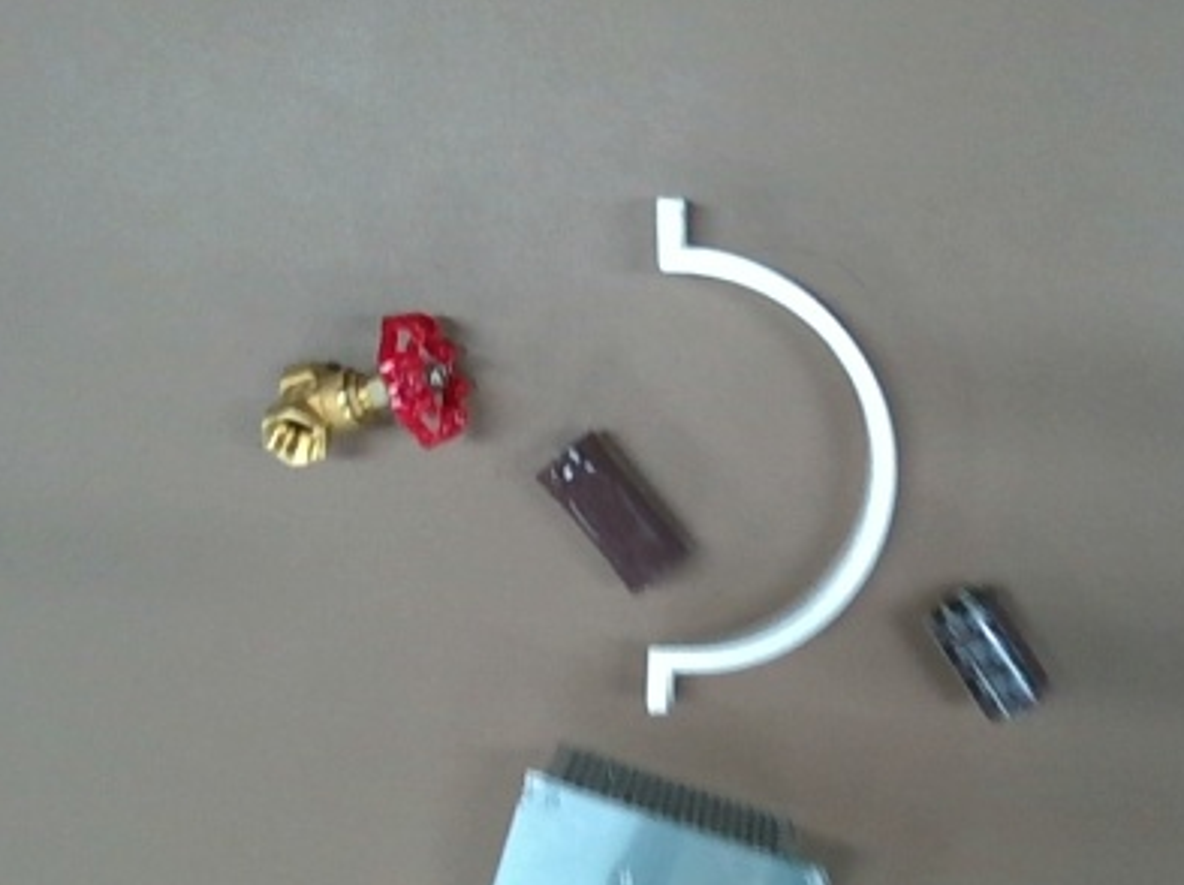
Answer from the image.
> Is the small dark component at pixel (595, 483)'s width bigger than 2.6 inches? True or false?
false
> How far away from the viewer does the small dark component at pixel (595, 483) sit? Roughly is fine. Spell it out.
eighteen inches
